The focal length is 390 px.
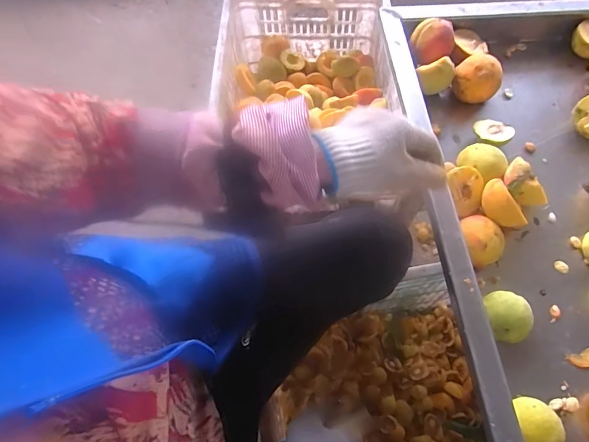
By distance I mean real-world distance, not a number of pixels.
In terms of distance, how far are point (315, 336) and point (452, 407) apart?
0.393 m

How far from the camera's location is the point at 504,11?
54.8cm

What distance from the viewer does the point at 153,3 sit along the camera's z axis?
1313mm

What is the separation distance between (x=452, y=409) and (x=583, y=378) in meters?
0.325

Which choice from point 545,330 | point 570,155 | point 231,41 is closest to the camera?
point 545,330

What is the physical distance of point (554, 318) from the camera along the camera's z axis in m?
0.401

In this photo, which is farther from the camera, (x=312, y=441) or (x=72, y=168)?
(x=312, y=441)

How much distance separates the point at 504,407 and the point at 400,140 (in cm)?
25.0

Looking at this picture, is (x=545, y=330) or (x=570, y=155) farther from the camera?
(x=570, y=155)

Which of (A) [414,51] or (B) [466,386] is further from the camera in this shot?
(B) [466,386]

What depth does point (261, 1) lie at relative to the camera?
0.864m

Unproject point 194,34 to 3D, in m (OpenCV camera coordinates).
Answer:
(-0.304, -0.577, 1.230)

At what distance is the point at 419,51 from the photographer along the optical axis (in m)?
0.528

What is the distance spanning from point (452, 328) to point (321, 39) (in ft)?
2.396

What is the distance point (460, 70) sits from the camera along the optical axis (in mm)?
509

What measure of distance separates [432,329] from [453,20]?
0.541m

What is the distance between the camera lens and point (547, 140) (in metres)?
0.505

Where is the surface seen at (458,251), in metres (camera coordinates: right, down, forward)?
(0.169, 0.032, 0.386)

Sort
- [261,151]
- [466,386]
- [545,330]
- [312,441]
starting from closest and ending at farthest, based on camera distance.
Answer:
[261,151] < [312,441] < [545,330] < [466,386]

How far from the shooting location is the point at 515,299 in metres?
0.386

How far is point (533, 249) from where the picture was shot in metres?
0.436

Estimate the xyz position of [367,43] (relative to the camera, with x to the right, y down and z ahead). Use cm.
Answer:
(18.4, -43.6, 94.1)

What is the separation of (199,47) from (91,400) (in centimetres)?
120.7
